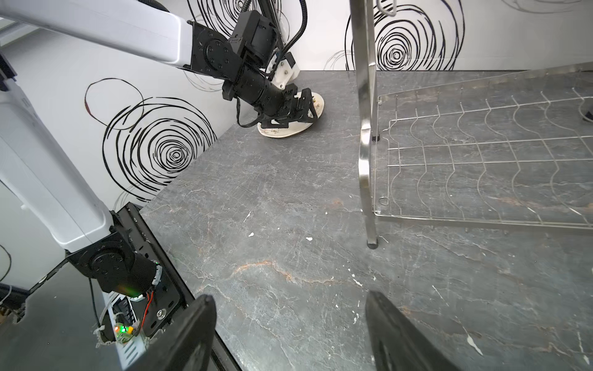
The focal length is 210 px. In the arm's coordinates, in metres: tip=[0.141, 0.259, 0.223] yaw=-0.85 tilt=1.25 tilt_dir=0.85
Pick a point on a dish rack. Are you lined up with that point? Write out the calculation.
Dish rack: at (476, 152)
Going straight down, the gripper lands at: (354, 356)
Gap right in the picture ~ 0.258 m
Gap up in the picture ~ 0.243 m
Picture right, in the arm's axes = (cos(yaw), sin(yaw)) = (cos(-0.85), sin(-0.85)) = (0.660, -0.751)
Picture up, in the arm's axes = (-sin(yaw), cos(yaw)) = (0.751, 0.660)
Move = gap right * picture right + gap up * picture up = 0.258 * (0.660, -0.751) + 0.243 * (0.751, 0.660) = (0.353, -0.033) m
Goal = tip + move = (0.141, 0.259) + (0.353, -0.033) = (0.494, 0.226) m
Length of the move = sqrt(0.353**2 + (-0.033)**2) = 0.355 m
Lined up (within 0.02 m)? 0.355 >= 0.02, so no
